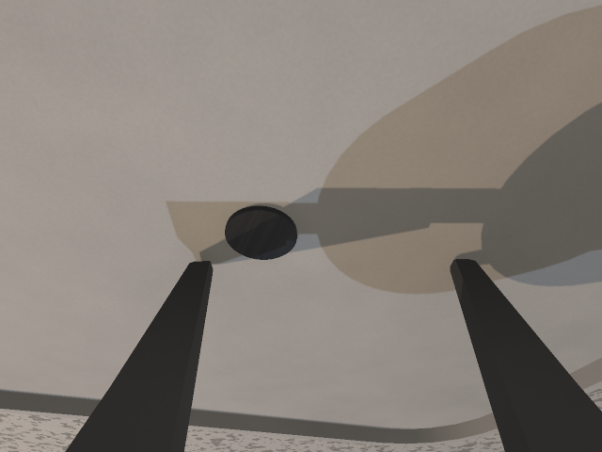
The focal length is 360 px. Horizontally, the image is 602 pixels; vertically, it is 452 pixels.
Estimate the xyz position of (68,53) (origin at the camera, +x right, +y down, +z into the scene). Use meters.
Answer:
(-0.042, -0.031, 0.066)

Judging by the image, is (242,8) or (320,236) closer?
(242,8)

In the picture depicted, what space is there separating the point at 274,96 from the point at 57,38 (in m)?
0.039

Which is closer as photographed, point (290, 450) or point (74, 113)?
point (74, 113)

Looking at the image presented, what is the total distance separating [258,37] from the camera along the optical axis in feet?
0.209

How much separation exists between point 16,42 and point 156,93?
0.024 m

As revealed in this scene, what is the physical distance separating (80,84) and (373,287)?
94 mm

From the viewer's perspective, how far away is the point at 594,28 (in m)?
0.063

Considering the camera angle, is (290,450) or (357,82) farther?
(290,450)

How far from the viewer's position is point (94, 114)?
0.243 feet

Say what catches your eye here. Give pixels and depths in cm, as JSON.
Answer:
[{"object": "coin", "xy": [261, 233], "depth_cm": 9.6}, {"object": "tray", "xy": [321, 143], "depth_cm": 7.9}]

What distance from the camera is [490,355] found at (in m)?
0.085

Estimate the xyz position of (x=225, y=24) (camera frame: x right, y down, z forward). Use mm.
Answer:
(-13, -35, 62)

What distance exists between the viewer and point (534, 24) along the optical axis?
6.2cm

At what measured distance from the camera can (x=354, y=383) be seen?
17.1cm

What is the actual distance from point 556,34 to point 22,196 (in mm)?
120

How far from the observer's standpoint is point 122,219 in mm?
95

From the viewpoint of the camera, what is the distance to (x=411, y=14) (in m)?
0.061
